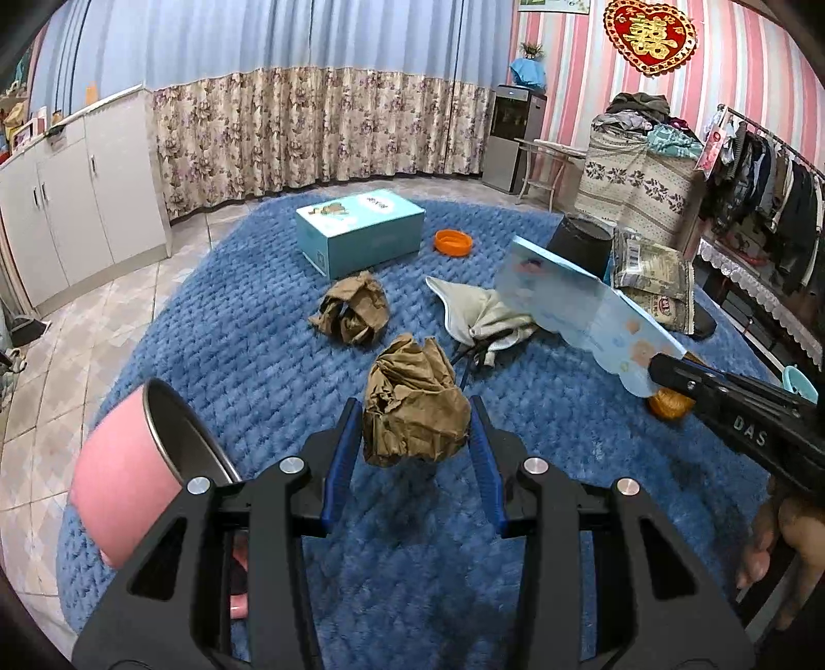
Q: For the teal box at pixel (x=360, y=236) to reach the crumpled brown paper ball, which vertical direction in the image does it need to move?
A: down
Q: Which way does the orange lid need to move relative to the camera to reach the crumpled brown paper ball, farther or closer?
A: closer
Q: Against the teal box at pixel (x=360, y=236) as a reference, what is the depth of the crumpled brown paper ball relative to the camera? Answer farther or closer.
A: closer
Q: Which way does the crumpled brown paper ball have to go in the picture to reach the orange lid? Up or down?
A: up
